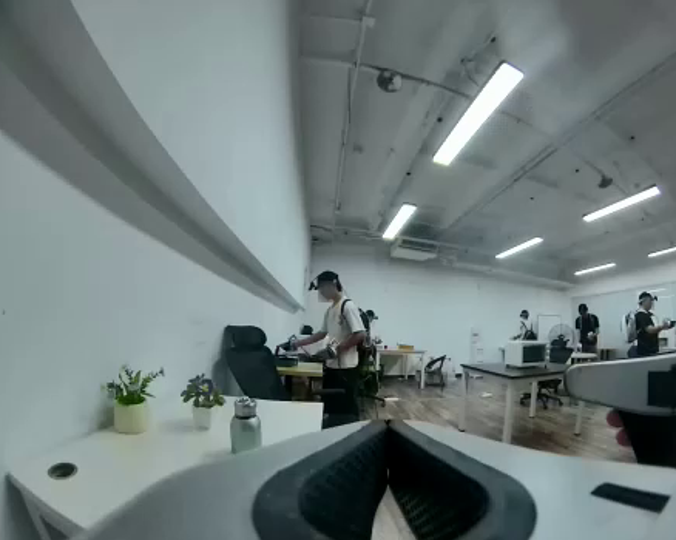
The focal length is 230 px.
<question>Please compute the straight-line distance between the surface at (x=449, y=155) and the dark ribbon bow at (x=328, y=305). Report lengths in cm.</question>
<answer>I don't see a dark ribbon bow.</answer>
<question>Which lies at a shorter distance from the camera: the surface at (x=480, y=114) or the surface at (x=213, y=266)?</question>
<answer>The surface at (x=213, y=266), it seems.</answer>
